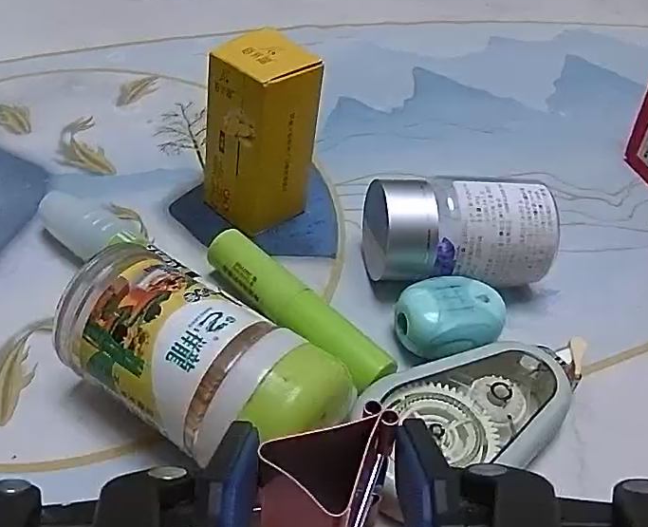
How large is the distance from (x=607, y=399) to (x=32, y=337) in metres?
0.210

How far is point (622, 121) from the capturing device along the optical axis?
418 mm

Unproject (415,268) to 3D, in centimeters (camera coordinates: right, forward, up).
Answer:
(3.3, 25.9, -0.2)

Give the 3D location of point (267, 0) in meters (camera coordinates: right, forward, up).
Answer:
(-0.040, 0.478, 0.186)

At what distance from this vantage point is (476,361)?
9.18 inches

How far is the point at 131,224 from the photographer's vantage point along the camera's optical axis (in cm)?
28.6

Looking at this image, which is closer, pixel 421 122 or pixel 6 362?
pixel 6 362

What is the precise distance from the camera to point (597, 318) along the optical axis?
0.910 ft

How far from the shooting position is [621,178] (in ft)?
1.196

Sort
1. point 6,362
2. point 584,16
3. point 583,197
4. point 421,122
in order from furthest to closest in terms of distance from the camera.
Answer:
point 584,16 > point 421,122 > point 583,197 > point 6,362

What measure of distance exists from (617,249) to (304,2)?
28.8cm

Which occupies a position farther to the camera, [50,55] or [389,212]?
[50,55]

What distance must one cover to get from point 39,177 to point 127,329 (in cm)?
14.5

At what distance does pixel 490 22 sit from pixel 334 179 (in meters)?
0.259

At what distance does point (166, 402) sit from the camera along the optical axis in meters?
0.184

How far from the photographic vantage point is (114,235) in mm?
254

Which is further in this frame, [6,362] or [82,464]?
[6,362]

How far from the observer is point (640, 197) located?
35.3 centimetres

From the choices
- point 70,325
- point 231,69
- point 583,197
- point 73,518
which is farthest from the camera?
point 583,197

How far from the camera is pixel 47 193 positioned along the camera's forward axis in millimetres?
270

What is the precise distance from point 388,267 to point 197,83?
0.181 meters

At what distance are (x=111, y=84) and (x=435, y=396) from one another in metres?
0.253

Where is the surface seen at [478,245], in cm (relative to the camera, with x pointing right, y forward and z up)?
(5.6, 25.5, 0.7)
